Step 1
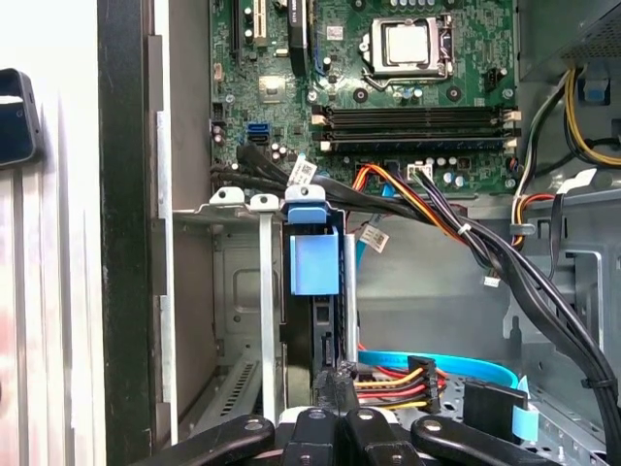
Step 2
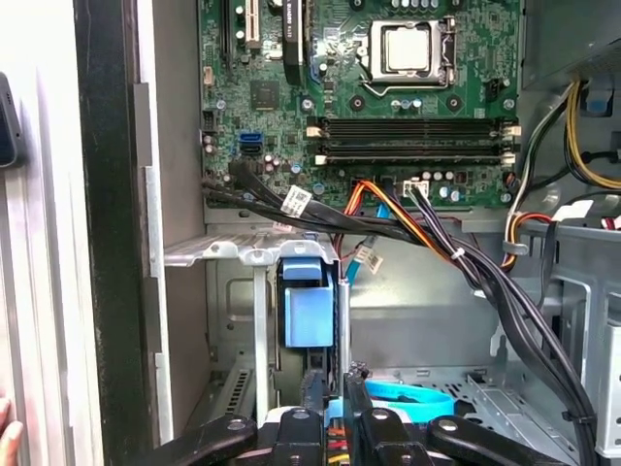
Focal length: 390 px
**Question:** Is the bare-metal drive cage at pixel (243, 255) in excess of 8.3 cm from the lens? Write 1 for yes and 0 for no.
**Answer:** 1

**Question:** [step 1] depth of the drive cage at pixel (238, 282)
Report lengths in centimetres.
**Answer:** 32.4

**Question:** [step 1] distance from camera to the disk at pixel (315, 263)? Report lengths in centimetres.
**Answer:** 16.9

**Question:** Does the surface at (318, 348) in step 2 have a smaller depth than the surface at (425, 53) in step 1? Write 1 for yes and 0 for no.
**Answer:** 1

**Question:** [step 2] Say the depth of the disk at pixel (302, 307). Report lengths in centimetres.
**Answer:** 16.9

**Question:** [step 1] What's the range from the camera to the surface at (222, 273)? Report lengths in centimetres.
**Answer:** 32.3

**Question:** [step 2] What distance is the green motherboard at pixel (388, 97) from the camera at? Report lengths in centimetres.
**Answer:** 29.7

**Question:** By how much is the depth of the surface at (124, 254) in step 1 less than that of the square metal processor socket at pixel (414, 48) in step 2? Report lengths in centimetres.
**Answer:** 13.7

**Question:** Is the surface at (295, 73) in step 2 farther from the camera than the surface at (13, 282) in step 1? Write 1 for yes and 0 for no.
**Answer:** 0

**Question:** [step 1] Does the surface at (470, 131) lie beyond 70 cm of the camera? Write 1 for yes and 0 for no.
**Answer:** 0

